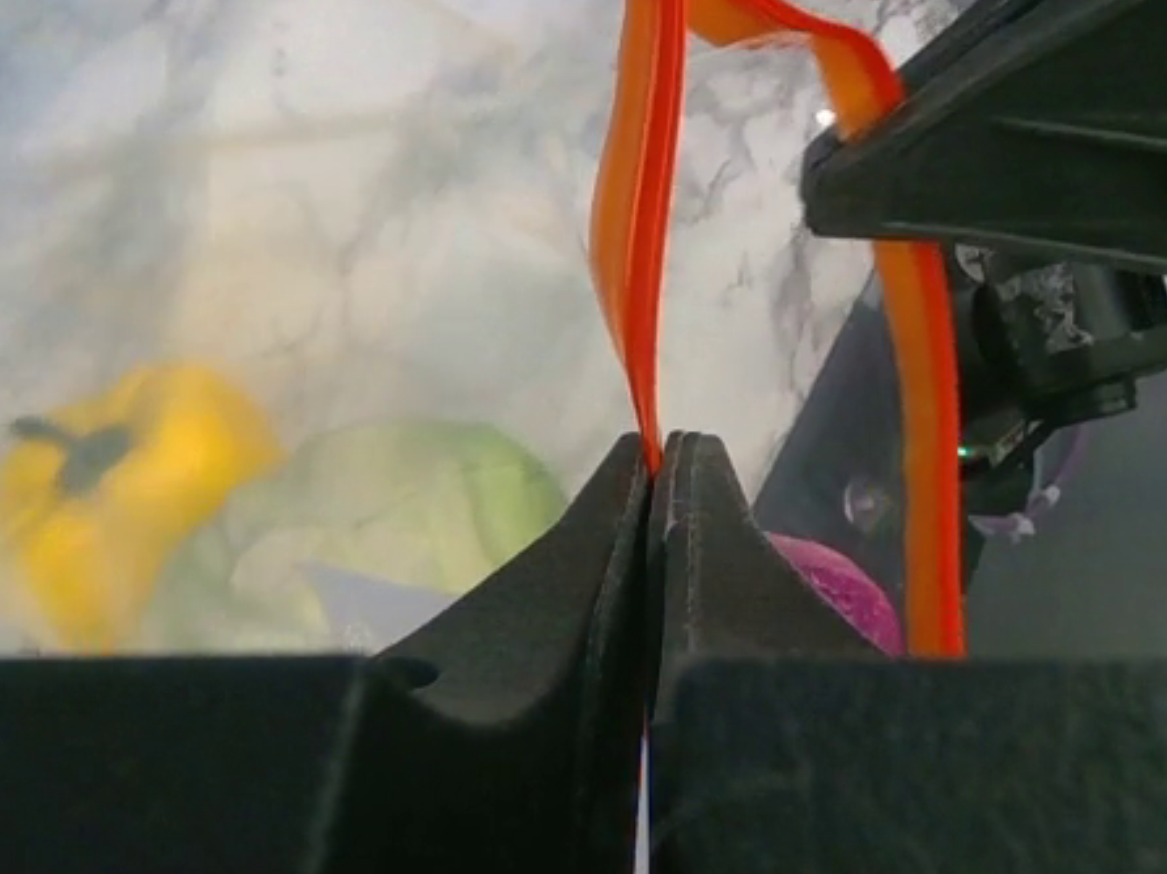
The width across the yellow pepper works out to 5.7 centimetres.
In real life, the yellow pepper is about 8.4 centimetres long.
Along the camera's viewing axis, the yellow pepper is 34.6 centimetres out.
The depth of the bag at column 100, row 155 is 36.8 centimetres.
